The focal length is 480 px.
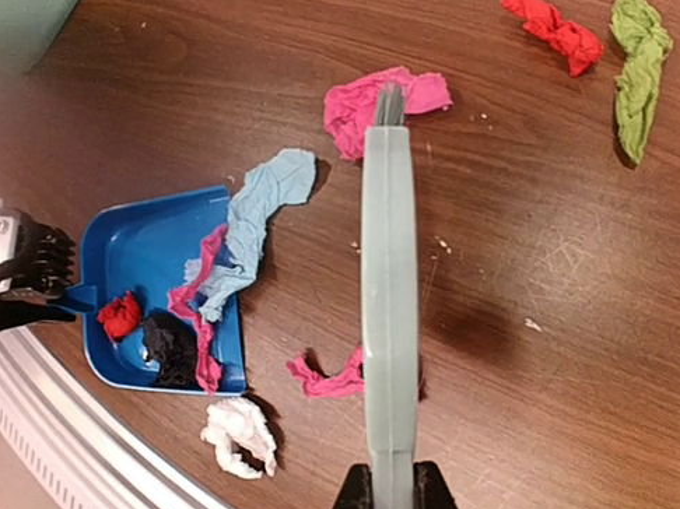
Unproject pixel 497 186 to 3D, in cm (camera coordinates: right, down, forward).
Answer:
(8.0, -3.5, 23.2)

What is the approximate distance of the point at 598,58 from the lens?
20.5 cm

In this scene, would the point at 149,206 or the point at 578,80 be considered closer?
the point at 578,80

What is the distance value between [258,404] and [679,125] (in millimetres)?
284

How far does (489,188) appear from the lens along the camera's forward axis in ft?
0.767

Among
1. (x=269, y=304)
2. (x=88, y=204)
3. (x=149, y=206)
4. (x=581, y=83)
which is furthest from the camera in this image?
(x=88, y=204)

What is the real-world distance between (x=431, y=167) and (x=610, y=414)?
159 mm

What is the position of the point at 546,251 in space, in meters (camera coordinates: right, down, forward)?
(0.102, -0.001, 0.219)

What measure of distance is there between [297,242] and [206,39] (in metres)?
0.179

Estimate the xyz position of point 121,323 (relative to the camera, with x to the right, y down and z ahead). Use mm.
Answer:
(-145, 46, 291)

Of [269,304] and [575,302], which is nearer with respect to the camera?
[575,302]

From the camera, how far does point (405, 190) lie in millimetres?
90

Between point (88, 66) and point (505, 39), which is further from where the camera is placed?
point (88, 66)

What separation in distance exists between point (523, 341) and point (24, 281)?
0.244m

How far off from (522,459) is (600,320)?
0.080 m

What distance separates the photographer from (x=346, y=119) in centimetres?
26.3

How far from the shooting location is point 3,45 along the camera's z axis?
375mm

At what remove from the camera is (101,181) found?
34.9 cm

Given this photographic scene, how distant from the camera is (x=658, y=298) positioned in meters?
0.195

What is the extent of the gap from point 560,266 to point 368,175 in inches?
6.31

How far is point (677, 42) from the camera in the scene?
0.649 ft

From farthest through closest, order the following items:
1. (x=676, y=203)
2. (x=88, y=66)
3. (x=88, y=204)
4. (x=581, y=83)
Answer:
(x=88, y=66), (x=88, y=204), (x=581, y=83), (x=676, y=203)

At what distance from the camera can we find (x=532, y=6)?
217mm
